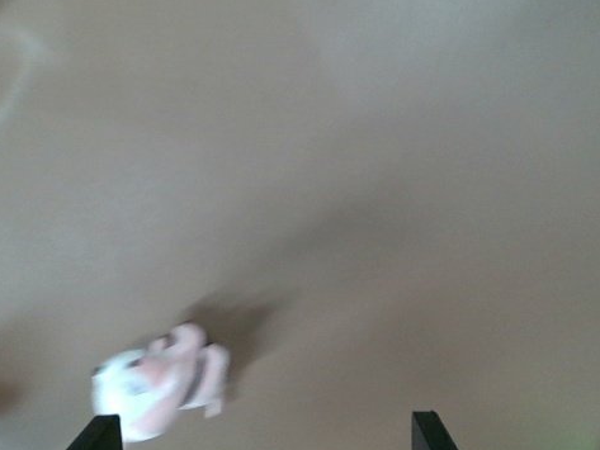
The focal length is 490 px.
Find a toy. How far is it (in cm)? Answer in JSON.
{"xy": [142, 385], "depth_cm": 59.0}
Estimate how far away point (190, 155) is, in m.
0.631
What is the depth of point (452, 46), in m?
0.532
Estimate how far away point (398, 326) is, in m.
0.658
